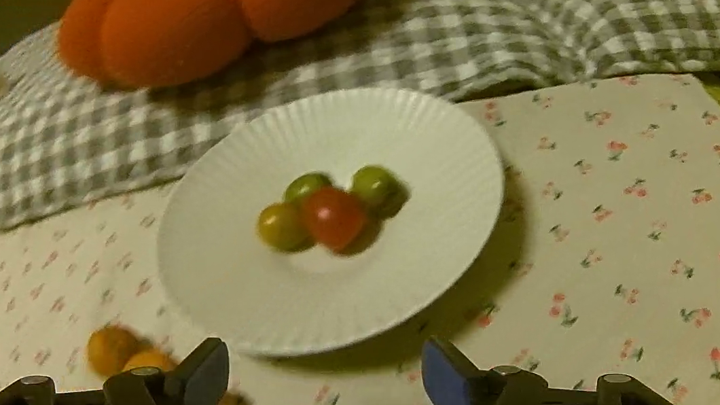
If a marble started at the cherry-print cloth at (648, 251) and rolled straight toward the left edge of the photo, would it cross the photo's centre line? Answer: Yes
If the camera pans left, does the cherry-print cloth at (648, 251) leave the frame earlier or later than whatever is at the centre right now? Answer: Earlier
